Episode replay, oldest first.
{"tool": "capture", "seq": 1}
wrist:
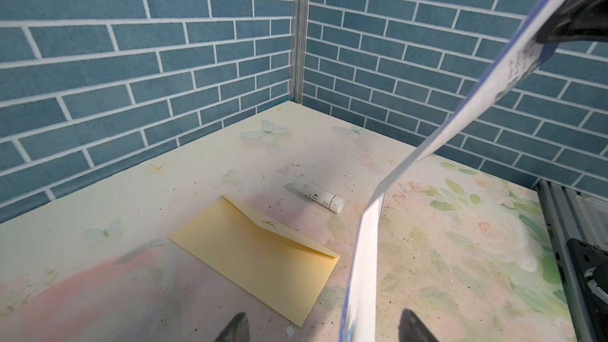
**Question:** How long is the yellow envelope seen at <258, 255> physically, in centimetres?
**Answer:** around 22.1 cm

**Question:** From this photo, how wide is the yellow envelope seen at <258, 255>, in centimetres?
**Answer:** around 10.4 cm

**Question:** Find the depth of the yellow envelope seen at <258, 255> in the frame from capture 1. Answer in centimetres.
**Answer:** around 34.3 cm

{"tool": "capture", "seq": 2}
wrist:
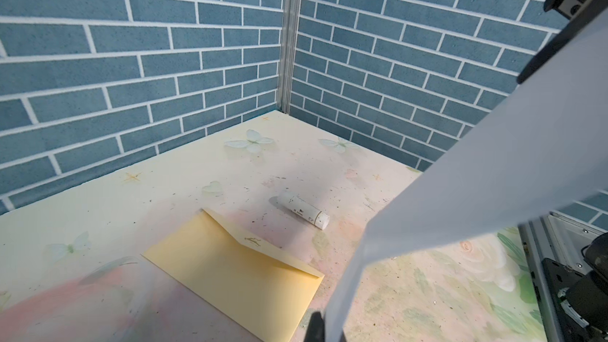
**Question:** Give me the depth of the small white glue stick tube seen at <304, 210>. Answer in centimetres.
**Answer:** around 42.0 cm

